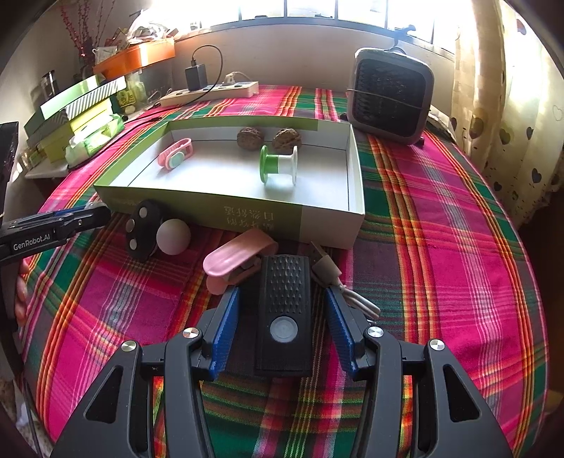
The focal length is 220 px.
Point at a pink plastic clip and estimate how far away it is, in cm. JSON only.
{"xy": [233, 261], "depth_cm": 11.5}
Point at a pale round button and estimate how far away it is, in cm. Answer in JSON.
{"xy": [282, 328], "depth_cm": 9.3}
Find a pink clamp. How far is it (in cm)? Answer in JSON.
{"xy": [173, 156], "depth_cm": 20.4}
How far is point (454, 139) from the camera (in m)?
0.302
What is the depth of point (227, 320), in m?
0.089
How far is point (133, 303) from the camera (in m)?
0.119
